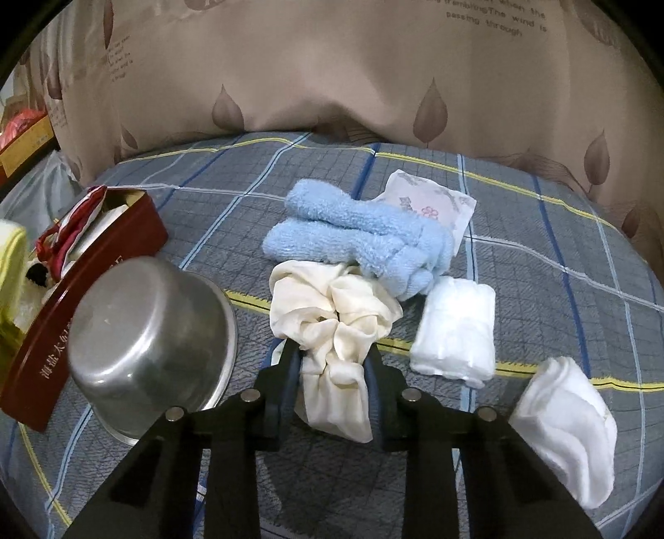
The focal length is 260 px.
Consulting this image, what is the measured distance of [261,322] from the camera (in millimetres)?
142

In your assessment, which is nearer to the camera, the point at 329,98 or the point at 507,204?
the point at 507,204

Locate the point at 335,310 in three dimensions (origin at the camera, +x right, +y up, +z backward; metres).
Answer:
(0.002, -0.013, -0.118)

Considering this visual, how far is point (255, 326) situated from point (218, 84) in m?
0.36

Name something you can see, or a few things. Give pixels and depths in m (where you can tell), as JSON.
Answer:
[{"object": "cream scrunchie", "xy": [327, 307], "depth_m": 0.117}, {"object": "printed white packet", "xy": [431, 203], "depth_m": 0.191}, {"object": "blue towel", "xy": [361, 245], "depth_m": 0.122}, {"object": "upturned steel bowl", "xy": [145, 331], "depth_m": 0.091}, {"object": "tin", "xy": [86, 301]}]

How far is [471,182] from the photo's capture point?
0.755ft

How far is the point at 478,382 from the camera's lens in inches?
4.20

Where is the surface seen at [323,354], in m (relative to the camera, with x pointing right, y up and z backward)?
(-0.003, -0.029, -0.101)

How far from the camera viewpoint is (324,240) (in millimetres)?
135

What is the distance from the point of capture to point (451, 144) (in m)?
0.26

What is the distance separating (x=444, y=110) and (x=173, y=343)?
0.34 meters

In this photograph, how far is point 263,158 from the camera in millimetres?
270

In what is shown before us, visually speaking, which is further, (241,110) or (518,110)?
(241,110)

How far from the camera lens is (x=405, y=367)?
0.12m

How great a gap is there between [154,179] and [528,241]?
1.535ft

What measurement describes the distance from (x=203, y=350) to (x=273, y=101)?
0.32 meters

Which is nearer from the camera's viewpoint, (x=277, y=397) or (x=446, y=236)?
(x=277, y=397)

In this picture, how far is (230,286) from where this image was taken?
0.527 feet
